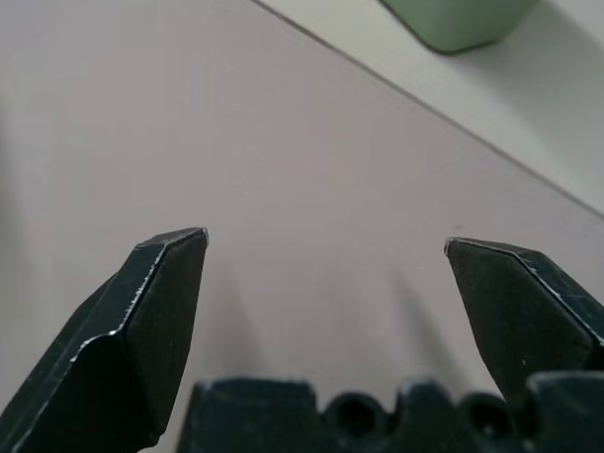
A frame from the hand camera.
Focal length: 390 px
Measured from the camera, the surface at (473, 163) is 19 cm away.
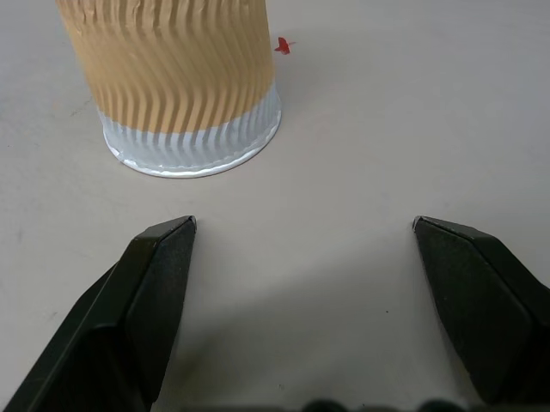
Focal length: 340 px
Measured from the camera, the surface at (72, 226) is 11 cm away.
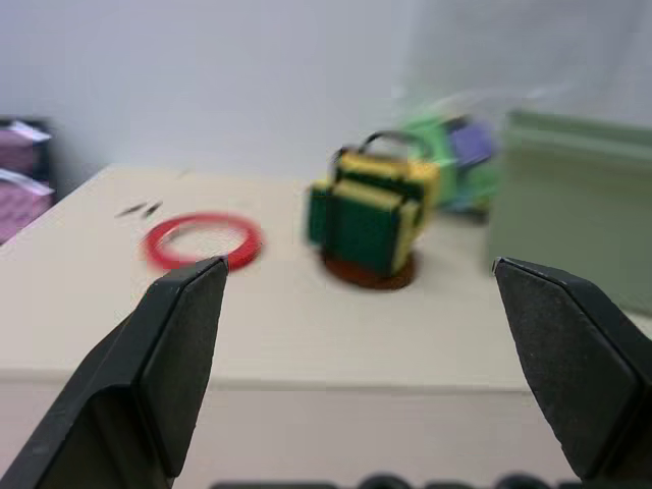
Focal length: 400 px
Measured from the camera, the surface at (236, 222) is 45 cm away.
